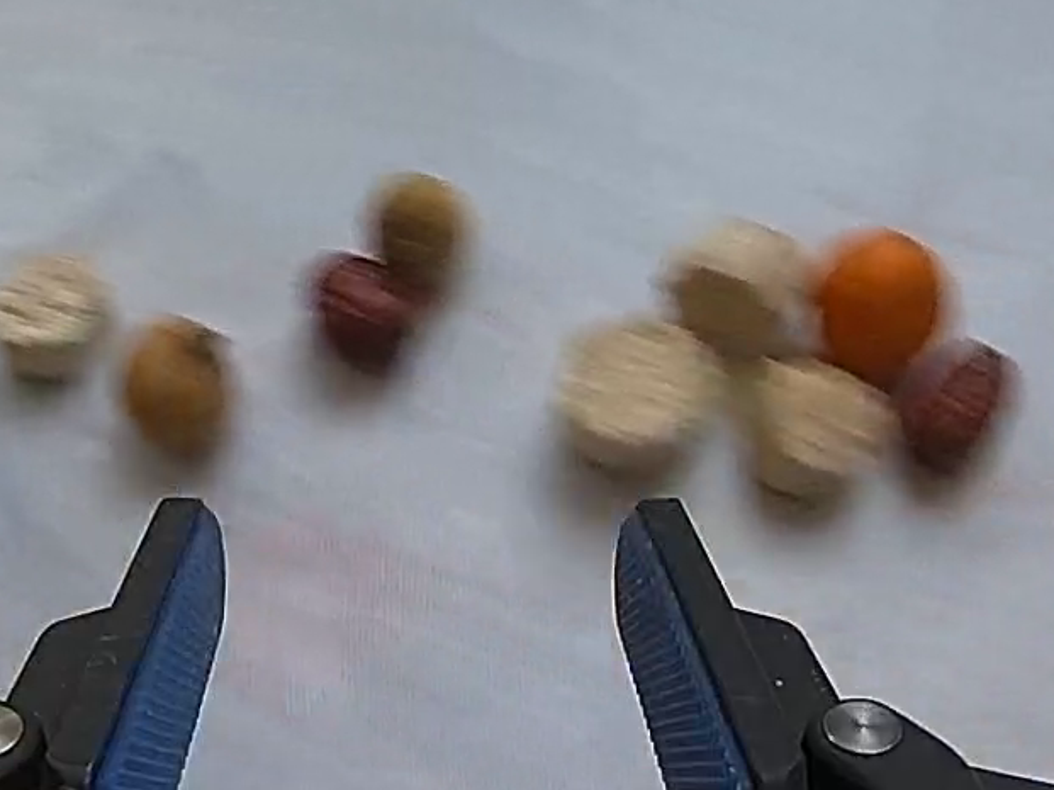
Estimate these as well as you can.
How far off is the pale rough chunk at pixel (x=644, y=388) from whoever took this picture (meters)? Format: JSON

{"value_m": 0.200}

Width across the pale rough chunk at pixel (x=644, y=388), please. In meters, please. Format: JSON

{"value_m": 0.031}

distance from camera to the orange at pixel (x=880, y=287) (meters)? Format: JSON

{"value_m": 0.195}

